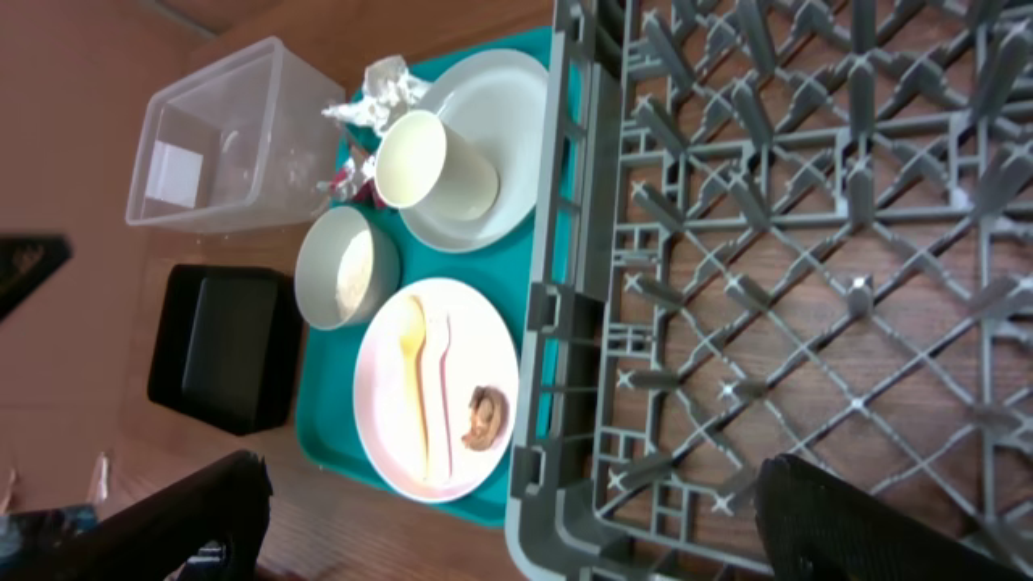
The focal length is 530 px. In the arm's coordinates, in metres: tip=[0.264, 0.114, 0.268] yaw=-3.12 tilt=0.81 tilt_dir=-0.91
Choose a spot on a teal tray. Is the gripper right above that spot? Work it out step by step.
Teal tray: at (493, 268)
Where the gripper would land: (750, 419)
Offset right in the image ≈ -0.197 m
Offset up in the image ≈ 0.119 m
Image right, in the arm's axes = (cos(yaw), sin(yaw)) = (cos(-3.12), sin(-3.12)) = (-1.000, -0.022)
Image up, in the arm's axes = (-sin(yaw), cos(yaw)) = (0.022, -1.000)
Move = offset right * image right + offset up * image up = -0.197 * (-1.000, -0.022) + 0.119 * (0.022, -1.000) = (0.200, -0.115) m
Goal = tip + move = (0.264, 0.114) + (0.200, -0.115) = (0.464, -0.001) m
Length of the move = sqrt(0.200^2 + (-0.115)^2) = 0.231 m
Lined up (within 0.02 m)? 0.231 >= 0.02, so no
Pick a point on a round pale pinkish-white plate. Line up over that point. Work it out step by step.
Round pale pinkish-white plate: at (481, 352)
Where the gripper would land: (750, 419)
Offset right in the image ≈ -0.206 m
Offset up in the image ≈ 0.047 m
Image right, in the arm's axes = (cos(yaw), sin(yaw)) = (cos(-3.12), sin(-3.12)) = (-1.000, -0.022)
Image up, in the arm's axes = (-sin(yaw), cos(yaw)) = (0.022, -1.000)
Move = offset right * image right + offset up * image up = -0.206 * (-1.000, -0.022) + 0.047 * (0.022, -1.000) = (0.207, -0.042) m
Goal = tip + move = (0.264, 0.114) + (0.207, -0.042) = (0.471, 0.072) m
Length of the move = sqrt(0.207^2 + (-0.042)^2) = 0.211 m
Lined up to begin with (within 0.02 m)? 0.211 >= 0.02, so no
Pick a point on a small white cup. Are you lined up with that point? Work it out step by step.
Small white cup: at (436, 175)
Where the gripper would land: (750, 419)
Offset right in the image ≈ -0.190 m
Offset up in the image ≈ 0.172 m
Image right, in the arm's axes = (cos(yaw), sin(yaw)) = (cos(-3.12), sin(-3.12)) = (-1.000, -0.022)
Image up, in the arm's axes = (-sin(yaw), cos(yaw)) = (0.022, -1.000)
Move = offset right * image right + offset up * image up = -0.190 * (-1.000, -0.022) + 0.172 * (0.022, -1.000) = (0.194, -0.168) m
Goal = tip + move = (0.264, 0.114) + (0.194, -0.168) = (0.458, -0.054) m
Length of the move = sqrt(0.194^2 + (-0.168)^2) = 0.257 m
Lined up (within 0.02 m)? 0.257 >= 0.02, so no
